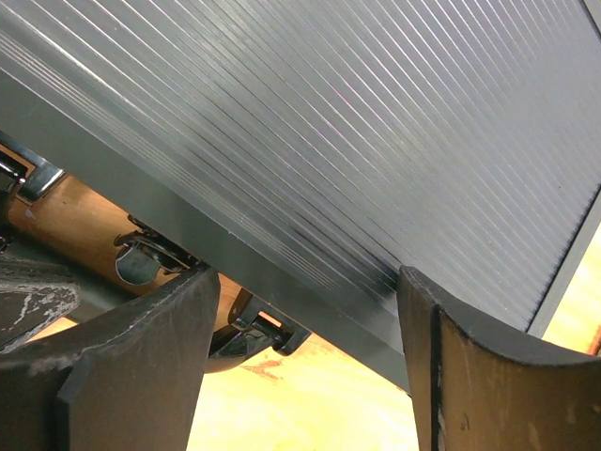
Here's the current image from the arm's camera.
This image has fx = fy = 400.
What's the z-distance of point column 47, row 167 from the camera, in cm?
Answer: 13.4 centimetres
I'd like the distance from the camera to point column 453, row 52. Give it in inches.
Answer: 5.5 inches
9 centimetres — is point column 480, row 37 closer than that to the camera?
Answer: no
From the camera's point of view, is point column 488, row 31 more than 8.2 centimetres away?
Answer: yes
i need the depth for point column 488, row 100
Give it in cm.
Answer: 14.9 centimetres
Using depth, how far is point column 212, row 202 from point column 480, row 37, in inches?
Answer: 4.5 inches
